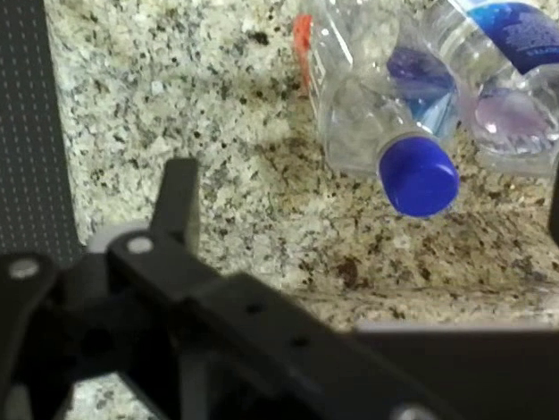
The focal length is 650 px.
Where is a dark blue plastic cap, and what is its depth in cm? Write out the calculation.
Pixel: (414, 169)
Endpoints: (400, 139), (436, 212)
Size in pixels = √((436 − 400)² + (212 − 139)²) = 81 px
Actual size ≈ 3.4 cm
Distance = focal length × actual size / size in pixels = 650 × 3.4 / 81 = 27.3 cm
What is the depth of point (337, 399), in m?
0.072
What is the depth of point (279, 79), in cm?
44.1
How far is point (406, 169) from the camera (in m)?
0.267
